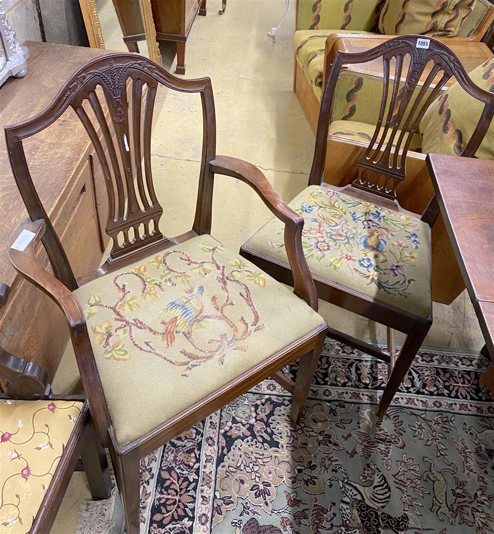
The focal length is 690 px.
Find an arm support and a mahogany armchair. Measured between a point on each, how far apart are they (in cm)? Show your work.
Arm support: at (72, 317), depth ~ 117.6 cm
Mahogany armchair: at (159, 281), depth ~ 148.1 cm
Offset in the image plane ~ 12.4 cm
Depth offset = 148.1 - 117.6 = 30.5 cm
Distance = sqrt(offset in the image plane**2 + depth offset**2) = sqrt(12.4**2 + 30.5**2) = 32.9 cm
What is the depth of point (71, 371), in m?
1.772
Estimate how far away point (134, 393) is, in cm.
127.9
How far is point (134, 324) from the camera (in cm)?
138.9
